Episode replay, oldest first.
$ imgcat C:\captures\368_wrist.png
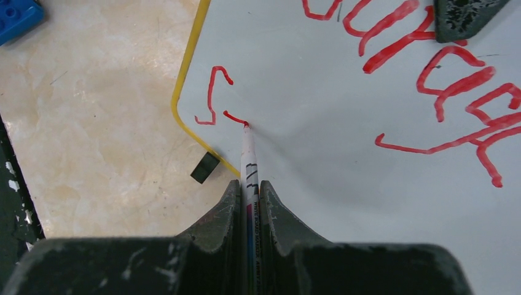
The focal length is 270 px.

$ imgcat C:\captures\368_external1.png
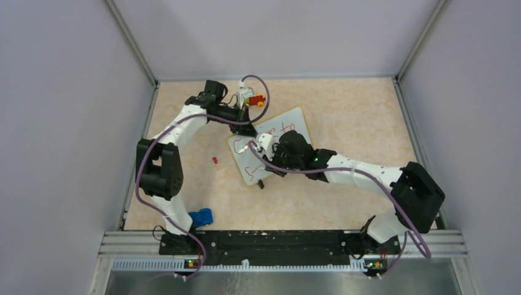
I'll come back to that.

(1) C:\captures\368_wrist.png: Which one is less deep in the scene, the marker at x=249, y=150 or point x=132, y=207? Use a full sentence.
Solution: Of the marker at x=249, y=150 and point x=132, y=207, the lower depth value goes to the marker at x=249, y=150.
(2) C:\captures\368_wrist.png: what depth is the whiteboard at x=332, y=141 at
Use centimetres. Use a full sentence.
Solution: The whiteboard at x=332, y=141 has a depth from the camera of 16.0 cm.
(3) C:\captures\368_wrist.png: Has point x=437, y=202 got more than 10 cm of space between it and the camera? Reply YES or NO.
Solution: YES
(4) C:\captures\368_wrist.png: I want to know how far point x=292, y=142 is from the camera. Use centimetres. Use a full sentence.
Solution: The camera is separated from point x=292, y=142 by 17.7 cm.
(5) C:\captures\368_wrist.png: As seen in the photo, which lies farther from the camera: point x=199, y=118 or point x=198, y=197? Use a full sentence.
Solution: Out of point x=199, y=118 and point x=198, y=197, the one further from the camera is point x=198, y=197.
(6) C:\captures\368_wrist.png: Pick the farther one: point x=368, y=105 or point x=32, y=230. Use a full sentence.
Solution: Out of point x=368, y=105 and point x=32, y=230, the one further from the camera is point x=32, y=230.
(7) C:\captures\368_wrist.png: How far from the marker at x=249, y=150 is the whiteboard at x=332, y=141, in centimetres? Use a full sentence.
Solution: The distance separating the whiteboard at x=332, y=141 and the marker at x=249, y=150 is roughly 5.1 cm.
